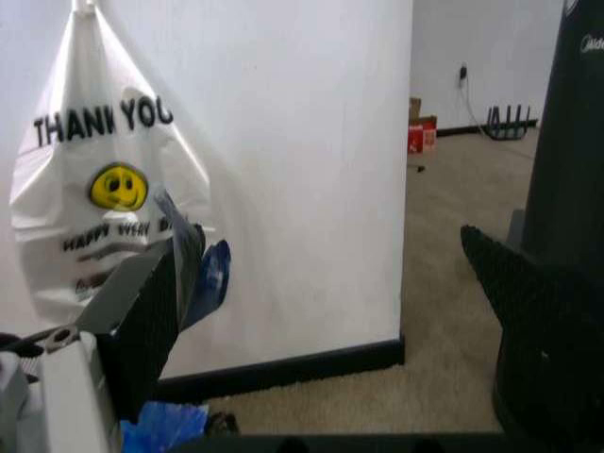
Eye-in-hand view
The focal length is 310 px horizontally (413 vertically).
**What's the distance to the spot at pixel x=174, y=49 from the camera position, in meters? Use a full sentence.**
Relative to the camera, the spot at pixel x=174, y=49 sits at a depth of 0.48 meters.

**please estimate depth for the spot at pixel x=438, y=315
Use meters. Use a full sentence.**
Along the camera's viewing axis, the spot at pixel x=438, y=315 is 0.79 meters out.

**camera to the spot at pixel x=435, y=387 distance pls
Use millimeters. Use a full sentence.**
In camera coordinates, the spot at pixel x=435, y=387 has a depth of 615 millimeters.

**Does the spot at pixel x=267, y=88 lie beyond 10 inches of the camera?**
Yes

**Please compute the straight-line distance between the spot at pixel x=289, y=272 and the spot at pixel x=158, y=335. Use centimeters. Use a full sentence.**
distance from the spot at pixel x=289, y=272 to the spot at pixel x=158, y=335 is roughly 50 centimeters

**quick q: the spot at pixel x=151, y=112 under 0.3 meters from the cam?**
No

